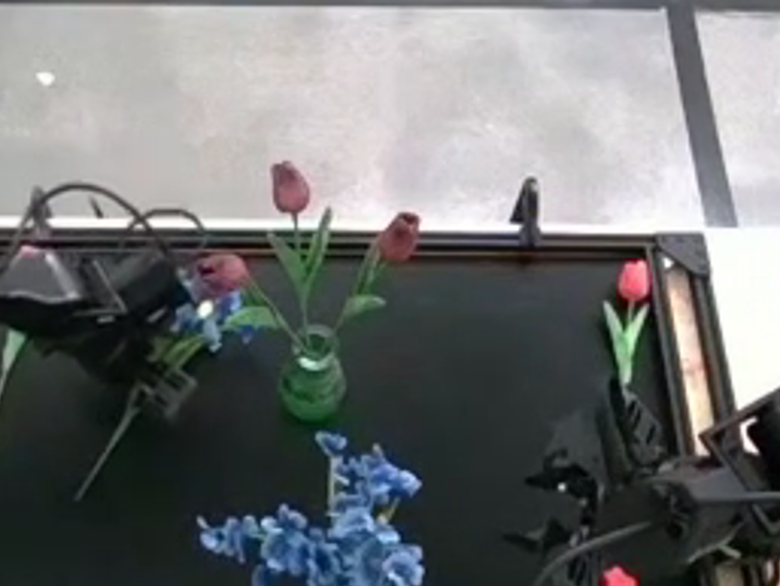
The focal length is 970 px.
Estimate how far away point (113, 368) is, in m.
0.98
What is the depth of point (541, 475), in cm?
79.5
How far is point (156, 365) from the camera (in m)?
1.02
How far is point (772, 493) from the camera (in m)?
0.59
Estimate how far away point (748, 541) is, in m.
0.92
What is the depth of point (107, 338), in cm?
93.5
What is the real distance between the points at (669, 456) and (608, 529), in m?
0.07
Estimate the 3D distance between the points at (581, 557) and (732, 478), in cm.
12.5
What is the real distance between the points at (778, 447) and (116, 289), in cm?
56.8
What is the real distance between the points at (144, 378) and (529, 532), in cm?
43.9
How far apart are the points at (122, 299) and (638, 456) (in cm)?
48.0
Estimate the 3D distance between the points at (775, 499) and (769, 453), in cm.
3.3
